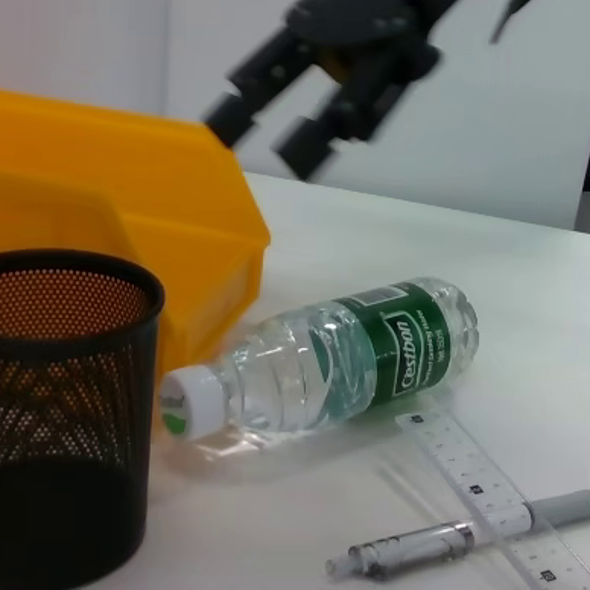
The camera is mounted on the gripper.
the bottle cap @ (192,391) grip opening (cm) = 3
